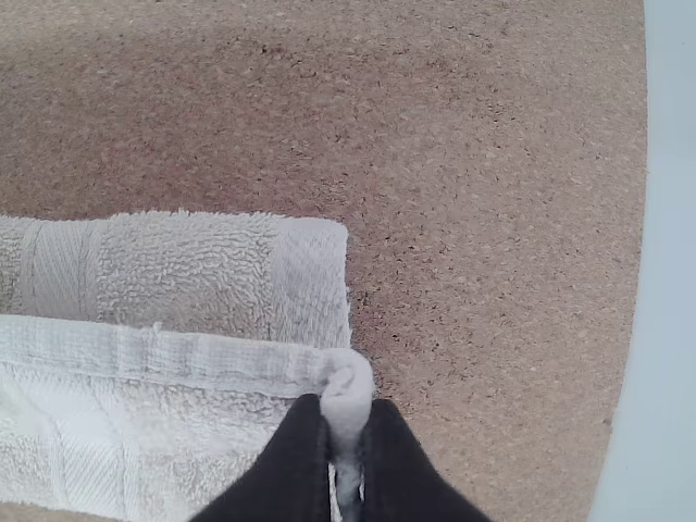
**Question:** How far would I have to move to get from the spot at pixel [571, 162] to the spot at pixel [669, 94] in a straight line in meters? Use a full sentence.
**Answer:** The spot at pixel [669, 94] lies at a distance from the spot at pixel [571, 162] of about 0.057 m.

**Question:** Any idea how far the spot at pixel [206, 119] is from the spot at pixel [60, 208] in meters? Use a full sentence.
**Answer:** A string stretched from the spot at pixel [206, 119] to the spot at pixel [60, 208] would measure 0.054 m.

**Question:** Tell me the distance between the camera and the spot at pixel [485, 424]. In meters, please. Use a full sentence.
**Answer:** The distance from the camera to the spot at pixel [485, 424] is 0.176 m.

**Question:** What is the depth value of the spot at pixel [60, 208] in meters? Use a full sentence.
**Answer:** The spot at pixel [60, 208] has a depth from the camera of 0.163 m.

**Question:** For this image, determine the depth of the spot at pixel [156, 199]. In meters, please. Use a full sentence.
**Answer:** Seen from the camera, the spot at pixel [156, 199] lies at a depth of 0.166 m.

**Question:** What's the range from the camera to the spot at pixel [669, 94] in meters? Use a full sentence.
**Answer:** The distance from the camera to the spot at pixel [669, 94] is 0.183 m.

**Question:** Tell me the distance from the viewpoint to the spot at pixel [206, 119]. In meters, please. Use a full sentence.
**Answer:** From the viewpoint of this photo, the spot at pixel [206, 119] is 0.167 m away.

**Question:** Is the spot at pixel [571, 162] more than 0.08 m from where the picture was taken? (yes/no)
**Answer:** Yes

